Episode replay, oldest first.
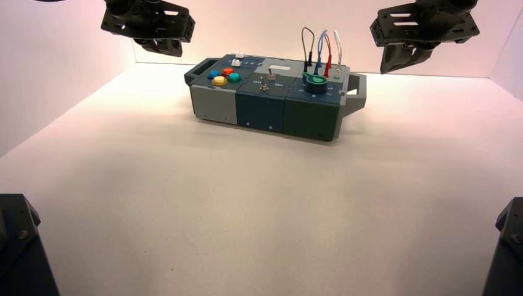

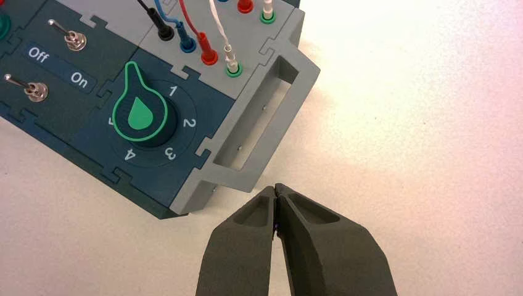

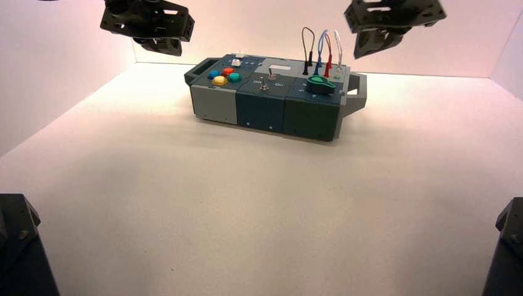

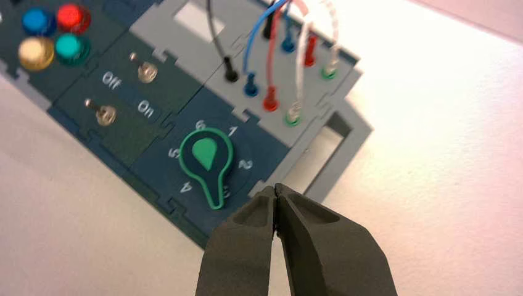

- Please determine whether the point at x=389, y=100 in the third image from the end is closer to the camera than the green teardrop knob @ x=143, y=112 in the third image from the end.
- No.
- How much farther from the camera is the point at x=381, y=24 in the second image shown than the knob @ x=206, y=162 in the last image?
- 4.5 inches.
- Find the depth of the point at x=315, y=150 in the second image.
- 11.5 inches.
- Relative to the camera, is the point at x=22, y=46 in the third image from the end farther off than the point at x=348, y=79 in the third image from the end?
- No.
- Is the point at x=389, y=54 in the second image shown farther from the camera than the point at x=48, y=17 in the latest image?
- Yes.
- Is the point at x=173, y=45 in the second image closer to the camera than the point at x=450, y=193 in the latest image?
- Yes.
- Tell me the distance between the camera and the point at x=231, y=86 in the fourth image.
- 9.5 inches.
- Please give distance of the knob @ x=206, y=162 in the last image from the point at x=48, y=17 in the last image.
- 8.7 inches.
